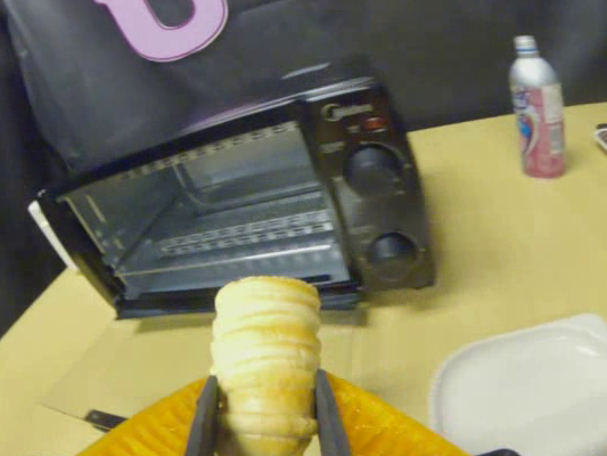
[request] What is the distance between the camera and the spot at pixel (309, 123)?
[reply] 22.5cm
[request] What's the depth to the spot at pixel (433, 359)?
[reply] 24.4cm
[request] what is distance of the spot at pixel (100, 144) to the camera
[reply] 81.0cm
[request] what depth is the spot at pixel (180, 438) at
[reply] 8.6cm
[request] Camera distance of the spot at pixel (585, 225)?
[reply] 29.9cm
